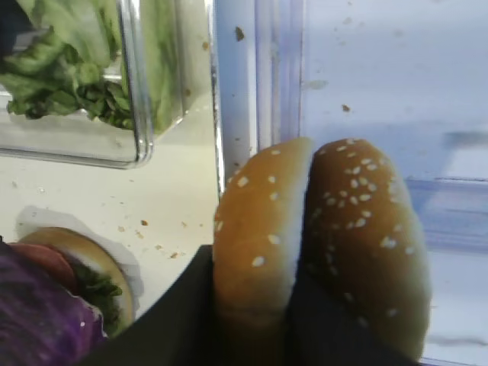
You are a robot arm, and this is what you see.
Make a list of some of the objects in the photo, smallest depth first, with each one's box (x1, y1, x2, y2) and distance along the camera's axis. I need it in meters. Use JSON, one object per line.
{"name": "clear plastic container", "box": [217, 0, 488, 366], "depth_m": 0.158}
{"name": "clear plastic container", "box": [0, 0, 183, 169], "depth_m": 0.185}
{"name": "green lettuce", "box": [0, 0, 179, 133], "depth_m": 0.187}
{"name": "purple cabbage", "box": [0, 237, 107, 366], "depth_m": 0.206}
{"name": "tomato slice", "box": [11, 243, 77, 295], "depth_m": 0.215}

